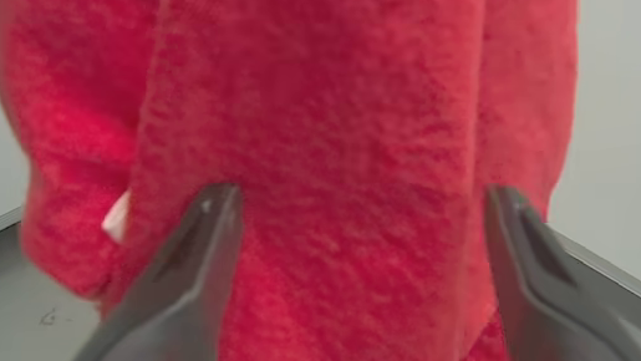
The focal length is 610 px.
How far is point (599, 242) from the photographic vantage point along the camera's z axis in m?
0.640

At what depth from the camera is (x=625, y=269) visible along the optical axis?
0.635 m

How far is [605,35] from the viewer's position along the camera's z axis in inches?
21.21

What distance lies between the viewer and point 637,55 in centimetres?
52.9

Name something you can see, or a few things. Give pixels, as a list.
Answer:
- hanging red cloth (314, 15)

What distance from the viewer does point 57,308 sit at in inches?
25.47
